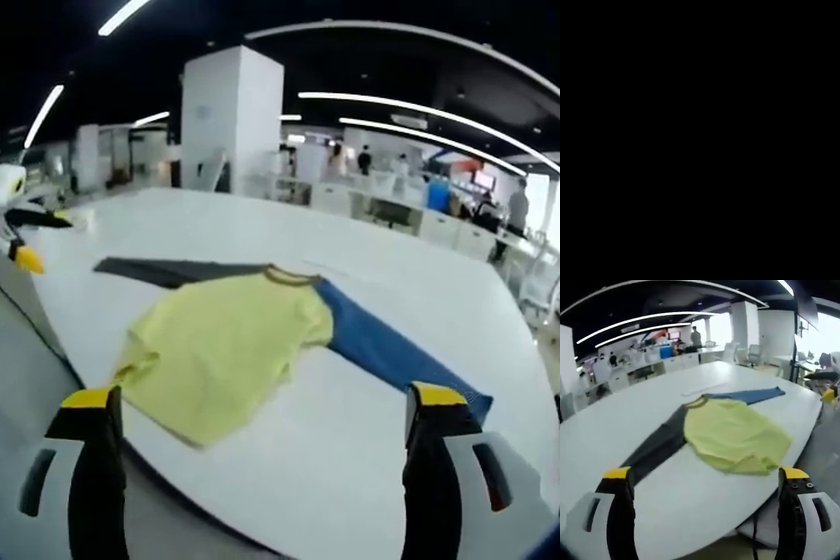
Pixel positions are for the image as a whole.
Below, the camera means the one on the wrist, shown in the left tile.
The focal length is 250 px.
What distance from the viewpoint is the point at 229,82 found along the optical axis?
228.3 cm

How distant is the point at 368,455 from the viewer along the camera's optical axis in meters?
0.22

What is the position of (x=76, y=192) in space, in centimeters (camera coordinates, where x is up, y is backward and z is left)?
(232.9, -457.7, 530.8)

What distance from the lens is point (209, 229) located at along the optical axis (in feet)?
2.78

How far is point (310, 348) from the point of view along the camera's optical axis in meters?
0.38

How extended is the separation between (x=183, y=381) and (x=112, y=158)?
24.949ft

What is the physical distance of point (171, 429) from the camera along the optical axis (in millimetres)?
229

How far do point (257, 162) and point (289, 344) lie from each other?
10.579 ft

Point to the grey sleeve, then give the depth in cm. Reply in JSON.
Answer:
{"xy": [167, 270], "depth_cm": 55.0}

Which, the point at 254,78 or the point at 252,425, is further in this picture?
the point at 254,78

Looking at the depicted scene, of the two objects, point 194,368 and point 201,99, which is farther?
point 201,99

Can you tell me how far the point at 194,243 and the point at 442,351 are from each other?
0.71 meters

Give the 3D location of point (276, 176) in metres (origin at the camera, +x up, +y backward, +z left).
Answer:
(1.188, -2.676, 0.035)

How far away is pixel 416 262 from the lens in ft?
2.45

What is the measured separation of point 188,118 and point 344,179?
2303 mm

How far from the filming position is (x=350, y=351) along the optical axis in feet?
1.22

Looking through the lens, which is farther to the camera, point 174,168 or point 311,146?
point 174,168

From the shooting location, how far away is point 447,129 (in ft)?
14.78

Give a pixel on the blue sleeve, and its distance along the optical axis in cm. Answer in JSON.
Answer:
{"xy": [389, 350], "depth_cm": 38.0}
